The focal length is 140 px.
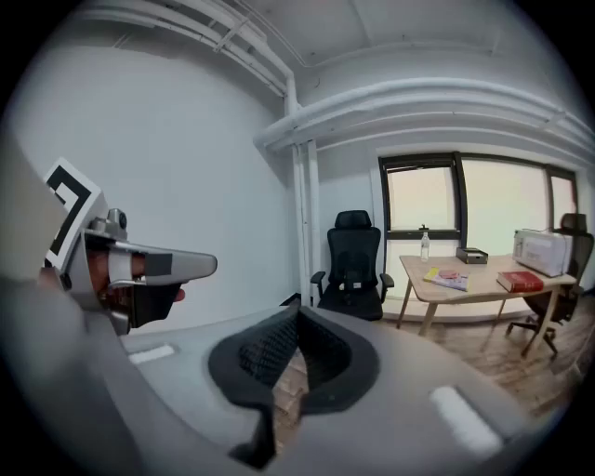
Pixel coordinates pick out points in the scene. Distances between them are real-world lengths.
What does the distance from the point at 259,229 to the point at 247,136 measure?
0.998 m

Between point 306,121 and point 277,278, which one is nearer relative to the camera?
point 306,121

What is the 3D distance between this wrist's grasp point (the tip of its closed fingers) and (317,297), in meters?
1.557

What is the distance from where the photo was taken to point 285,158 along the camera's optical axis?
175.5cm

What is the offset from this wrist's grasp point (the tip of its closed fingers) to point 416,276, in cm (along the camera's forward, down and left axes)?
(60.5, 18.3, -72.8)

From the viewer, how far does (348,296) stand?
109.2cm

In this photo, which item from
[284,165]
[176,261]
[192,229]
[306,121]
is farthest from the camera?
[284,165]

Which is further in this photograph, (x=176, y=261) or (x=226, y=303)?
(x=226, y=303)

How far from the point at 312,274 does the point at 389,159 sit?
158.8 cm

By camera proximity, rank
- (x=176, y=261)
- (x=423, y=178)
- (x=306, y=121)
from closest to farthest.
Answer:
(x=176, y=261) → (x=306, y=121) → (x=423, y=178)

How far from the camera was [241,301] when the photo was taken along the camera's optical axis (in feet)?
4.026

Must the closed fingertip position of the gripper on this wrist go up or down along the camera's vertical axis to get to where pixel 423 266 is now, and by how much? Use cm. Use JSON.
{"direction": "down", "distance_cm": 15.0}

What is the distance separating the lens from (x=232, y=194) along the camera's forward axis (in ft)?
3.783

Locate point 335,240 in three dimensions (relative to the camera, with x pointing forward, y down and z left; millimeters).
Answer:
(1424, 19, -367)

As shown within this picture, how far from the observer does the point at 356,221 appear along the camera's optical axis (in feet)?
4.403

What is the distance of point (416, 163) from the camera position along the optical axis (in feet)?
3.864

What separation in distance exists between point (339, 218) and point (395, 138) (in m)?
0.999

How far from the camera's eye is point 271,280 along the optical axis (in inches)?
62.84

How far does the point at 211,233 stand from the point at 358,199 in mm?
1396

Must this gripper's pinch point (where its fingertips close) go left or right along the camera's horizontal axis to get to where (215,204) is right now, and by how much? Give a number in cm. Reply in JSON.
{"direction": "left", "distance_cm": 67.0}

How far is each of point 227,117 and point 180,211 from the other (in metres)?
0.984

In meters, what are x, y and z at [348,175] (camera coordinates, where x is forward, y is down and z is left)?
(1.377, -0.671, -0.516)

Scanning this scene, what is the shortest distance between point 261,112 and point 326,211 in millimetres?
1443

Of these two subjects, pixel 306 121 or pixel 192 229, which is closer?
pixel 192 229

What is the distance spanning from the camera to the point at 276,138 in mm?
1343

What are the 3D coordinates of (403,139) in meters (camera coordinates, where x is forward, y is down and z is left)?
(1.011, -0.953, -0.998)

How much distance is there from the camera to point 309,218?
1486mm
